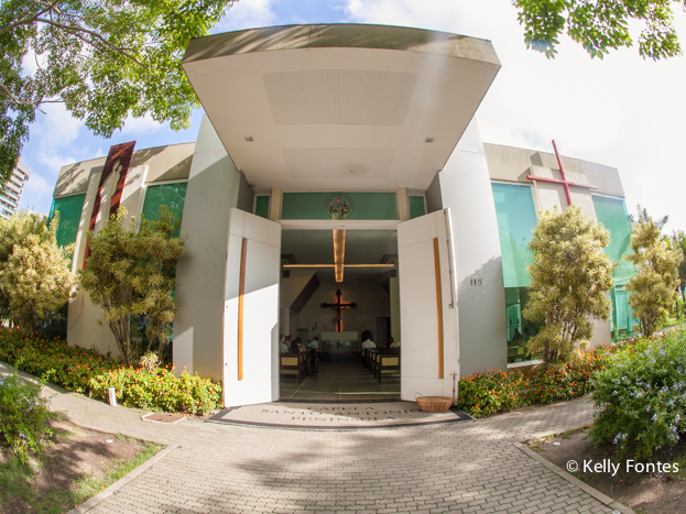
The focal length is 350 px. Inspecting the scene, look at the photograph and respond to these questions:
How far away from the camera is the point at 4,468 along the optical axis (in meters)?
3.04

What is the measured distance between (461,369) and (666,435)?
3.59m

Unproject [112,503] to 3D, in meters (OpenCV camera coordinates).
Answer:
(-1.93, 2.07, 2.98)

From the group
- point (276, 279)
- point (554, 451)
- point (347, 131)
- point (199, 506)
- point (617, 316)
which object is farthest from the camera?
point (617, 316)

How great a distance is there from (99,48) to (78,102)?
1070mm

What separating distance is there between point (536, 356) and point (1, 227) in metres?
13.0

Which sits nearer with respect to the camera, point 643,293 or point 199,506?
point 199,506

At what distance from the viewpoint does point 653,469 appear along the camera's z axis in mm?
2949

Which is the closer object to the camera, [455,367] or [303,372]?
[455,367]

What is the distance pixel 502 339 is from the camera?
6595 mm

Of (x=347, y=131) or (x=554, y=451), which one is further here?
(x=347, y=131)

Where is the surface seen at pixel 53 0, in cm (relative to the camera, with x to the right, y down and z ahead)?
(-425, -376, 521)

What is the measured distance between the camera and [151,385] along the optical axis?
585cm

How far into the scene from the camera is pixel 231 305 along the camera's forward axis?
241 inches

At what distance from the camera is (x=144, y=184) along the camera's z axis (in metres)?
8.82

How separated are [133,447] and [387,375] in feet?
21.6

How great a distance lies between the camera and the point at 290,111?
512cm

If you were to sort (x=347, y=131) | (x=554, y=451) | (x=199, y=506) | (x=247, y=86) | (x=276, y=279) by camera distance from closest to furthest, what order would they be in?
(x=199, y=506)
(x=554, y=451)
(x=247, y=86)
(x=347, y=131)
(x=276, y=279)

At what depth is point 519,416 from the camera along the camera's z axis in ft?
17.3

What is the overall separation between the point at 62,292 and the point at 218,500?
7.53m

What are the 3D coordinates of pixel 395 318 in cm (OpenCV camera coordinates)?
(188, 219, 1257)

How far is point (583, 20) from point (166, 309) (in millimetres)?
7359

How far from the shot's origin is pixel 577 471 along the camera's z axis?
330 cm
